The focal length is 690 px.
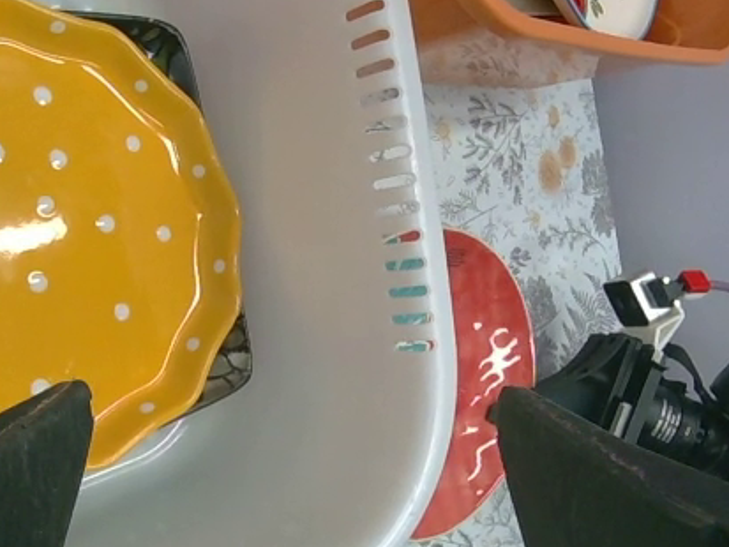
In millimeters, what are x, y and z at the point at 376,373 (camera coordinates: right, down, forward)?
(5, 45, 311)

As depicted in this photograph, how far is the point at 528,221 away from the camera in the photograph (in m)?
0.635

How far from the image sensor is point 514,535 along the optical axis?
0.597 meters

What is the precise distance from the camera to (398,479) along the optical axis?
0.289 meters

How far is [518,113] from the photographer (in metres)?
0.630

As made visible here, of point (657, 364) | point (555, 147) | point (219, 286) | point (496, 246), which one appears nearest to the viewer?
point (219, 286)

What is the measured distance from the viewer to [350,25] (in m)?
0.294

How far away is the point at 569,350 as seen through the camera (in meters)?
0.674

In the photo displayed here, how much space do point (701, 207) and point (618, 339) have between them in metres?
0.278

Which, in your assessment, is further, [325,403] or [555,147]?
[555,147]

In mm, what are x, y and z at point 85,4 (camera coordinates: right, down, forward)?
(-141, -136, 345)

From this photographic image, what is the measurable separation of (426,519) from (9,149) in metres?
0.357

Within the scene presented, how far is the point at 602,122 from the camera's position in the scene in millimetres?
772

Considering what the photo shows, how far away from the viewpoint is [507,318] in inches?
20.98

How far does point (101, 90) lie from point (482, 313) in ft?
1.047

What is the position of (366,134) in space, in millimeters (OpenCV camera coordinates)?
(0, -59, 300)

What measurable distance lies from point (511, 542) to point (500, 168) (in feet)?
1.050

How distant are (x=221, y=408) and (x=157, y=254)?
9.5cm

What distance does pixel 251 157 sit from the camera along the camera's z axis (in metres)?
0.341

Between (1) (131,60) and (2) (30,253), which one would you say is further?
(1) (131,60)

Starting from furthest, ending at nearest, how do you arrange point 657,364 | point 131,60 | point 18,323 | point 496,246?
point 496,246, point 657,364, point 131,60, point 18,323

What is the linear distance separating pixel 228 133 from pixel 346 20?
0.289 ft

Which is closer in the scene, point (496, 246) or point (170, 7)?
point (170, 7)
